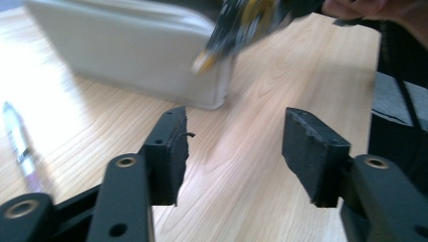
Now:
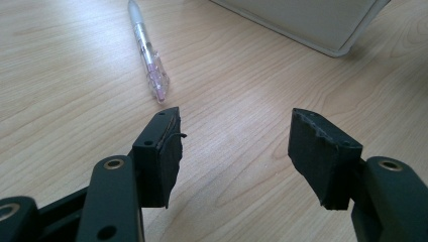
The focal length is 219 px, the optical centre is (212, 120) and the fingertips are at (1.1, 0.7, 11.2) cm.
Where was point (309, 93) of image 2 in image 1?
[195, 150]
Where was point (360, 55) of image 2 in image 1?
[235, 102]
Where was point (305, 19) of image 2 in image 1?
[177, 87]
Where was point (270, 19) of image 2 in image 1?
[151, 90]
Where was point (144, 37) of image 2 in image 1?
[24, 143]
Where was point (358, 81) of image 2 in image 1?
[235, 127]
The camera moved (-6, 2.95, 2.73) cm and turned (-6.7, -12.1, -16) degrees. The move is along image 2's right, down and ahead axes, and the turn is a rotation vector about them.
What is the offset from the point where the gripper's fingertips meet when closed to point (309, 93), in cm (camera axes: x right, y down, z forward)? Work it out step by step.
In image 1: (195, 150)
Lens distortion: small
Without the rotation = (195, 150) rotated by (6.7, 12.1, 16) degrees = (237, 125)
Shift in x = 237 - 309 = -72 px
Pixels from centre = 237 - 212 = 25 px
Depth = (focal length * move right - pixels from centre * move ahead) / shift = (219 * (-6) - 25 * 2.73) / (-72) = (-1314 - 68.25) / (-72) = -1382.25 / (-72) = 19.2 cm
Right of the camera = (x - centre x) * depth / focal length = (309 - 212) * 19.2 / 219 = 8.5 cm
Down from the camera = (y - centre y) * depth / focal length = (93 - 120) * 19.2 / 219 = -2.4 cm
From the fingertips = (right, down, depth) - fingertips = (8.5, -2.4, 19.2) - (1.1, 0.7, 11.2) = (7.4, -3.1, 8.0) cm
Would the fingertips close on that exact spot? no
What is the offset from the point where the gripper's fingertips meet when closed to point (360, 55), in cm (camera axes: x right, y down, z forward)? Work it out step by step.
In image 1: (235, 102)
Lens distortion: small
Without the rotation = (235, 102) rotated by (6.7, 12.1, 16) degrees = (292, 89)
Shift in x = 292 - 360 = -68 px
Pixels from centre = 292 - 212 = 80 px
Depth = (focal length * move right - pixels from centre * move ahead) / shift = (219 * (-6) - 80 * 2.73) / (-68) = (-1314 - 218.4) / (-68) = -1532.4 / (-68) = 22.5 cm
Right of the camera: about 15.4 cm
Down from the camera: about -6.7 cm
From the fingertips = (right, down, depth) - fingertips = (15.4, -6.7, 22.5) - (1.1, 0.7, 11.2) = (14.3, -7.4, 11.3) cm
Would the fingertips close on that exact spot? no
